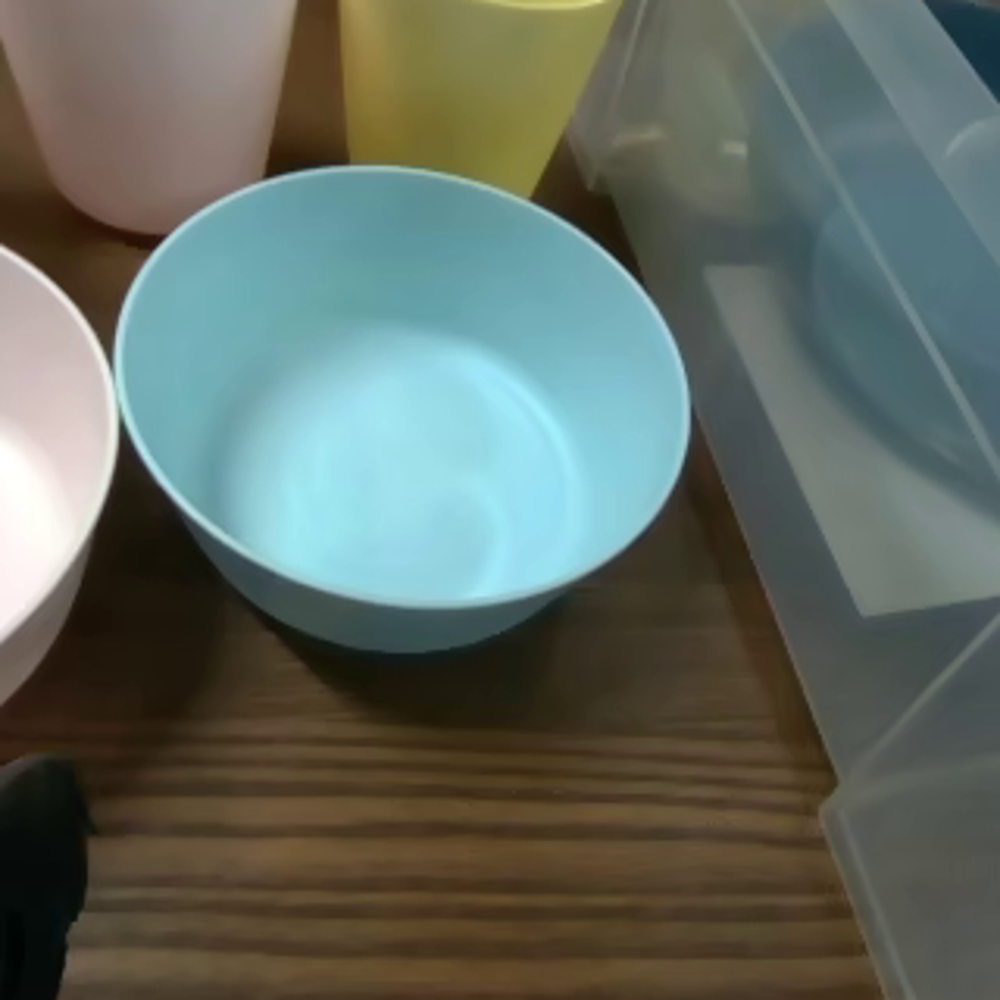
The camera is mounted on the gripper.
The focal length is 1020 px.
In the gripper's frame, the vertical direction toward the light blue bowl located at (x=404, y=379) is down.
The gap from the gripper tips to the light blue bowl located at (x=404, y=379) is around 18.4 cm.
